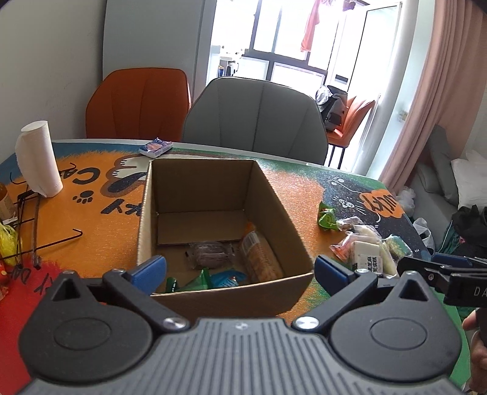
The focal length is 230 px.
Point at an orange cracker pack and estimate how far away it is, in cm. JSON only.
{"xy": [258, 255], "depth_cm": 26.4}
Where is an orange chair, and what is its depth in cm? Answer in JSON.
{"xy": [136, 102], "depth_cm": 79.8}
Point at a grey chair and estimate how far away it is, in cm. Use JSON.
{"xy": [255, 115], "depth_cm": 73.0}
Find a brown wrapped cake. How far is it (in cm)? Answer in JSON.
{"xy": [210, 254], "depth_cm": 27.8}
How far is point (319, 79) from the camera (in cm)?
278.4
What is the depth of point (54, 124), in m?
0.630
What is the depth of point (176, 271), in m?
0.273
